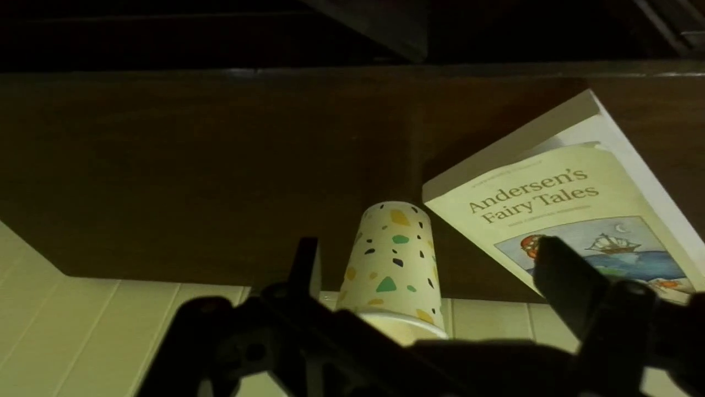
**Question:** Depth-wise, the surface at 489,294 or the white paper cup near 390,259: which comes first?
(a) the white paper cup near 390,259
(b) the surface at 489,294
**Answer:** a

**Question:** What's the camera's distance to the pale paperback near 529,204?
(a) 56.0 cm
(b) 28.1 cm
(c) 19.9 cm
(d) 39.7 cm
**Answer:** b

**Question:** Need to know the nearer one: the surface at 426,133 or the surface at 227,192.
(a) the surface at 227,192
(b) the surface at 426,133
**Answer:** b

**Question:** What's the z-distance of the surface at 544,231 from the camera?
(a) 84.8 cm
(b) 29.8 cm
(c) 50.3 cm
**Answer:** b

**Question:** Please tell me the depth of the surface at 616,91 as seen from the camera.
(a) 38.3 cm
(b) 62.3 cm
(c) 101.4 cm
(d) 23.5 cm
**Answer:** d

